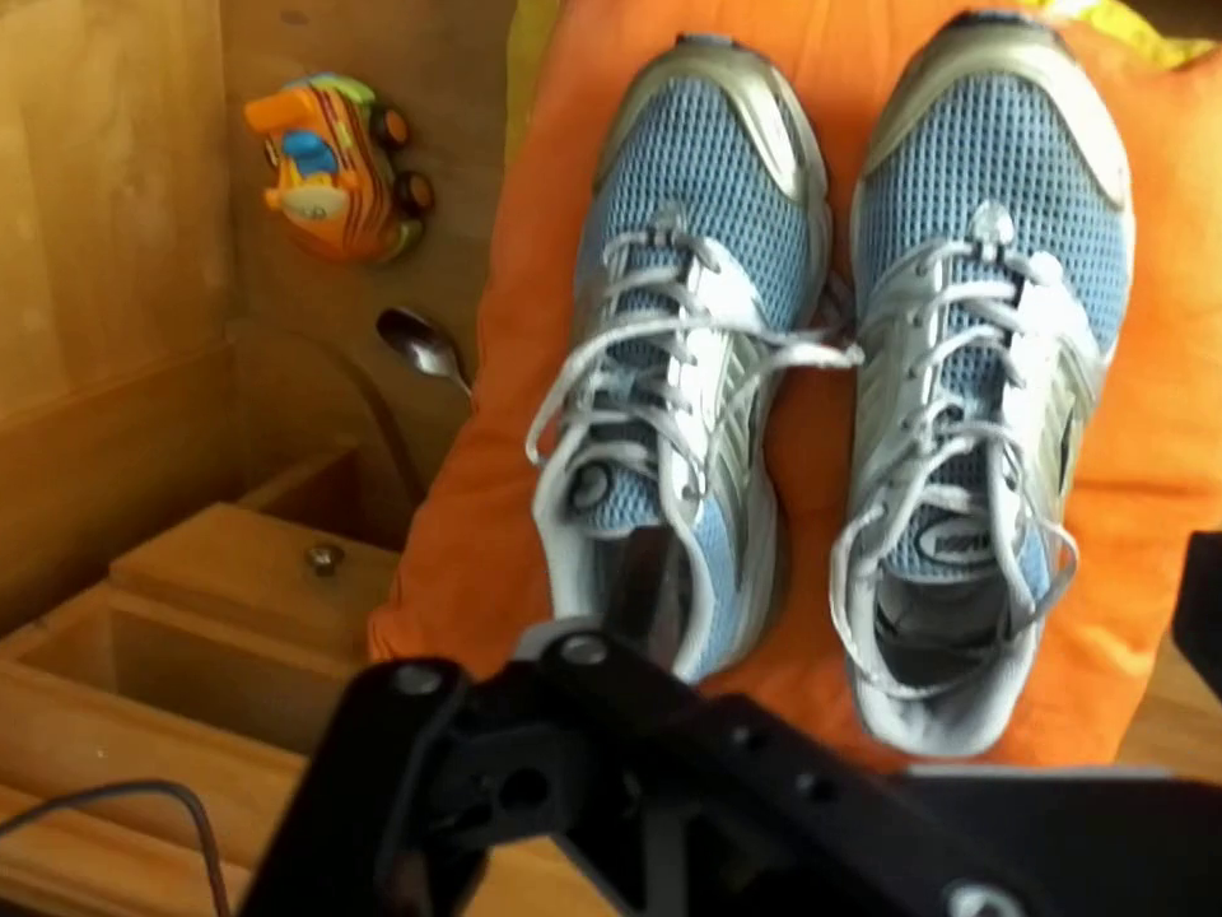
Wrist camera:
Operator: Give me the width of the toy car, please.
Robot: 9.3 cm.
